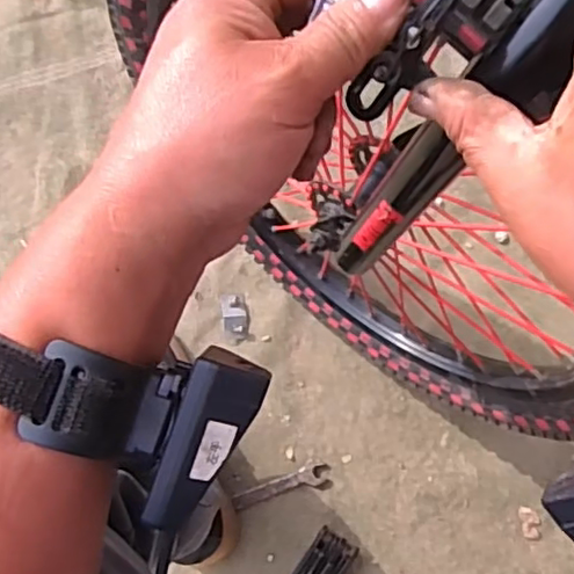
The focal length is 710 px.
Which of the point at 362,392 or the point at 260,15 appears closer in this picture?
the point at 260,15

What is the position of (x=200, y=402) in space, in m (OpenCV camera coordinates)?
(-0.033, 0.044, 0.260)

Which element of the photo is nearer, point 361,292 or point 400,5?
point 400,5

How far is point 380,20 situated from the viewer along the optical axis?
25.9 cm

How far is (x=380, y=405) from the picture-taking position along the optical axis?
74.6 centimetres

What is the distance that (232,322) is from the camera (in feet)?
2.542

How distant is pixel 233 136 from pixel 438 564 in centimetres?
60.6

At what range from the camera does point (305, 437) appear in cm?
75.6

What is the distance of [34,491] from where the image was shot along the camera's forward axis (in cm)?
23.2

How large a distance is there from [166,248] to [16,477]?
92 mm

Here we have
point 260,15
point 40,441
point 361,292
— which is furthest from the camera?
point 361,292

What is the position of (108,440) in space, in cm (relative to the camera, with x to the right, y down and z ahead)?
(-6.3, 5.4, 24.3)

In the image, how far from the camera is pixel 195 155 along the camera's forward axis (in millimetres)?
237

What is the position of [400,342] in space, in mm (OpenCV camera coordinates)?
(109, 56, 681)

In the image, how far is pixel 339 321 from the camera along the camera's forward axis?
722 millimetres

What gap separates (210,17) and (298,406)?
0.564 m

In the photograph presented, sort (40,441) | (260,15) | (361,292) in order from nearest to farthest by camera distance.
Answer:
(40,441) < (260,15) < (361,292)

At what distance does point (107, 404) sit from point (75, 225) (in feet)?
0.201

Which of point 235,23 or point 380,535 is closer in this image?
point 235,23

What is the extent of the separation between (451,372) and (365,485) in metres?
0.176

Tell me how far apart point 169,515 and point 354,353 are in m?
0.508

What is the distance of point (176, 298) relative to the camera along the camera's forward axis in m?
0.266

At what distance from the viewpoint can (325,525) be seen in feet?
2.405
